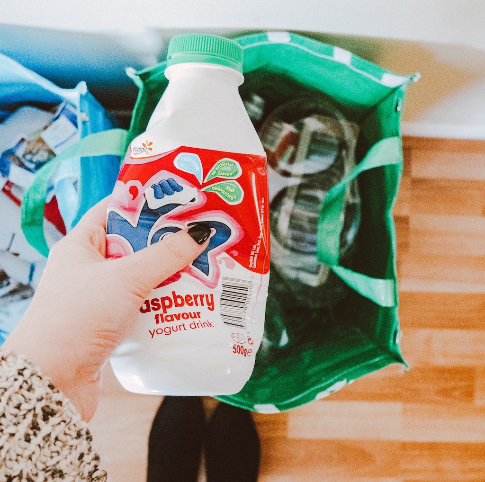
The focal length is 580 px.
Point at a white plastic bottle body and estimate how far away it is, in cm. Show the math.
Position in the image: (200, 356)
Opposite edges: (185, 395), (207, 65)
Size in the image = sqrt((207 - 185)**2 + (395 - 65)**2) = 331 px
Actual size ~ 18.1 cm
Distance = focal length * actual size / size in the image = 580 * 18.1 / 331 = 31.7 cm
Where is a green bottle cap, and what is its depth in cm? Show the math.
Position in the image: (204, 51)
Opposite edges: (168, 47), (241, 54)
Size in the image = sqrt((241 - 168)**2 + (54 - 47)**2) = 73 px
Actual size ~ 4.0 cm
Distance = focal length * actual size / size in the image = 580 * 4.0 / 73 = 31.8 cm
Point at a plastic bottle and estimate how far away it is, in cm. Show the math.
Position in the image: (182, 194)
Opposite edges: (191, 393), (201, 34)
Size in the image = sqrt((201 - 191)**2 + (393 - 34)**2) = 359 px
Actual size ~ 19.8 cm
Distance = focal length * actual size / size in the image = 580 * 19.8 / 359 = 32.0 cm
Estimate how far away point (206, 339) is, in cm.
31.3
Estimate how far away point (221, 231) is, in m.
0.32
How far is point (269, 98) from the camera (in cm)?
45.7
